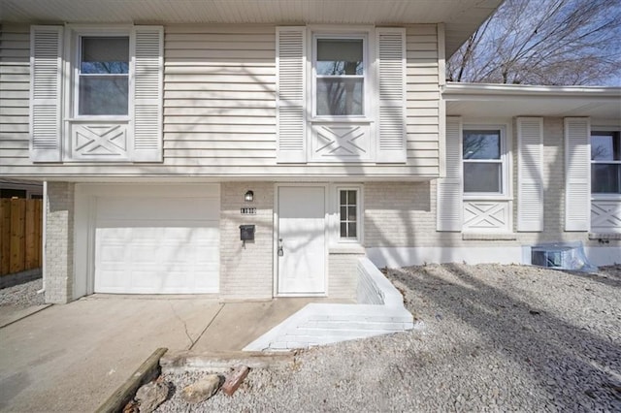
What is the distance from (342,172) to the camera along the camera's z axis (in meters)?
4.26

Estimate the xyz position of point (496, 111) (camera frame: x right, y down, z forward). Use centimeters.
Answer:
(371, -189, 513)

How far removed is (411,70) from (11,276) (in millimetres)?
9225

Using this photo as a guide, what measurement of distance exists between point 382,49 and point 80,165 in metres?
5.31

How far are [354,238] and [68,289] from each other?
533 cm

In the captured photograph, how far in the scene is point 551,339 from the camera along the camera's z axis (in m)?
2.59

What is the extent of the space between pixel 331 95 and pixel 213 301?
421 cm

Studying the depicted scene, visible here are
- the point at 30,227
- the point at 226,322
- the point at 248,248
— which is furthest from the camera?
the point at 30,227

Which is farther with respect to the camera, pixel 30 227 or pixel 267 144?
pixel 30 227

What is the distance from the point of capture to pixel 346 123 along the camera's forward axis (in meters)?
4.26

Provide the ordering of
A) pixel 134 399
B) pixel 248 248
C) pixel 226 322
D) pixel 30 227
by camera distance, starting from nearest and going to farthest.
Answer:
pixel 134 399 → pixel 226 322 → pixel 248 248 → pixel 30 227

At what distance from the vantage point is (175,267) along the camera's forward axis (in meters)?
5.04

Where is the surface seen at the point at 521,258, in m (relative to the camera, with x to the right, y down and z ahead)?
(4.29, 1.05, 5.23)

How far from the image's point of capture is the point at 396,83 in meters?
4.29

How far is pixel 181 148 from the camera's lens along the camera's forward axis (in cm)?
423

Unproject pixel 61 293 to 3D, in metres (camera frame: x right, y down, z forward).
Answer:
(-4.50, 1.57, 4.65)

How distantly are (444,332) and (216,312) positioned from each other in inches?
132

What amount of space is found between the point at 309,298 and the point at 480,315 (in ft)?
8.85

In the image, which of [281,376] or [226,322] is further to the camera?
[226,322]

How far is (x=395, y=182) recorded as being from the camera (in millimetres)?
4898

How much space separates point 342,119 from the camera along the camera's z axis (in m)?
4.26

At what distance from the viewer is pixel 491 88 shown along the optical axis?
14.8ft
